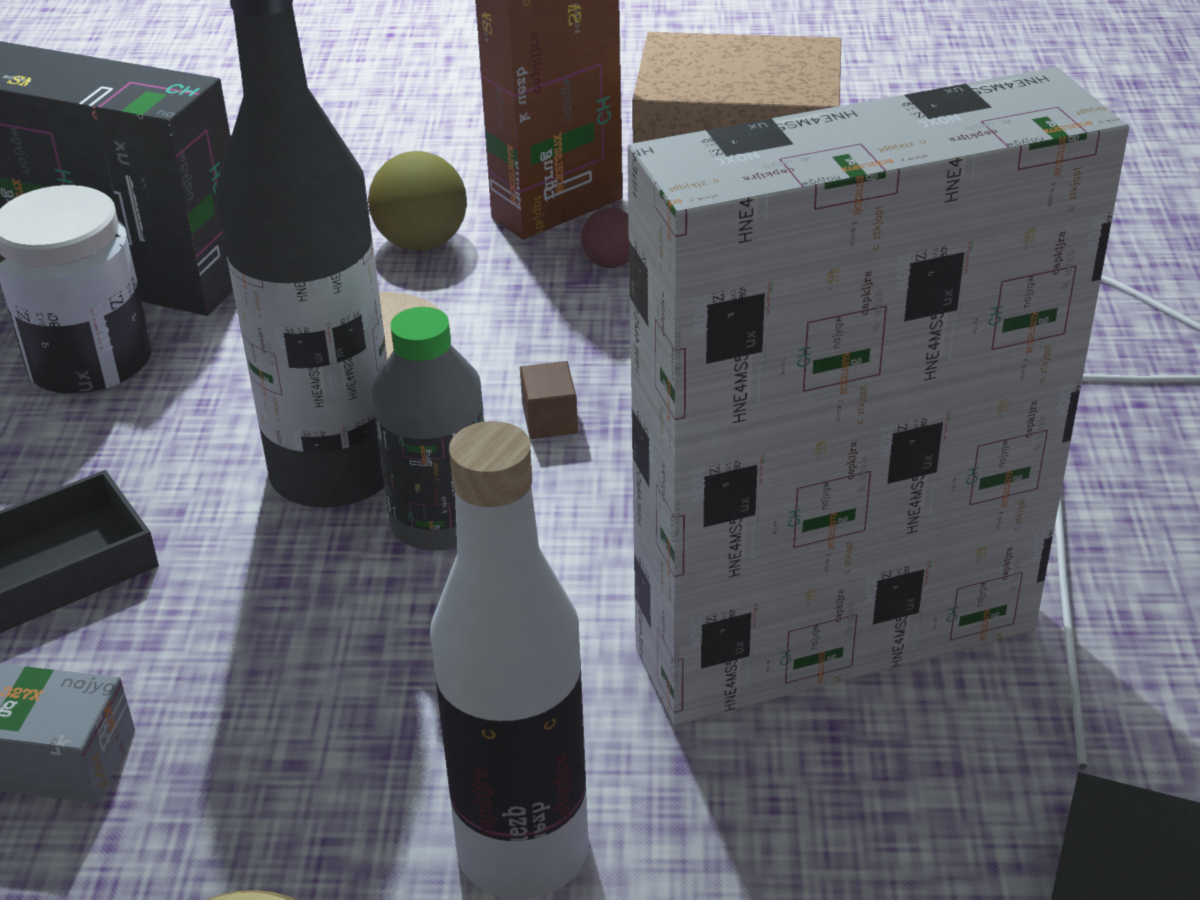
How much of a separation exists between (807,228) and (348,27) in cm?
87.5

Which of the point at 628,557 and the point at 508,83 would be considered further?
the point at 508,83

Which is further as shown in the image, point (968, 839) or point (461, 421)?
point (461, 421)

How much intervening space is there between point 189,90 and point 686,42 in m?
0.358

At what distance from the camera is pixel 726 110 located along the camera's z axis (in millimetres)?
1150

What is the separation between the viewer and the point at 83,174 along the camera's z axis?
3.560 ft

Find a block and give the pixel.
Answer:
(549, 399)

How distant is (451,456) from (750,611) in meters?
0.223

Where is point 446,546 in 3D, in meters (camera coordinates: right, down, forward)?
(-0.083, 0.052, 0.937)

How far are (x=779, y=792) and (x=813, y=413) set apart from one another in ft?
0.609

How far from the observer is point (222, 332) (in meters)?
1.107

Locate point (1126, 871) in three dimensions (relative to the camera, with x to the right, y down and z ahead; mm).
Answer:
(223, 178, 729)

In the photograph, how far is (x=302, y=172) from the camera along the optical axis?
84.8 cm

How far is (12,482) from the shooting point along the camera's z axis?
993mm

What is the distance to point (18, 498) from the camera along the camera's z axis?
981mm

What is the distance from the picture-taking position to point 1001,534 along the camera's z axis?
82.5 cm

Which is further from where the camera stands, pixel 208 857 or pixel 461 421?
pixel 461 421

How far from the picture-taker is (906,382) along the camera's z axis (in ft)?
2.446
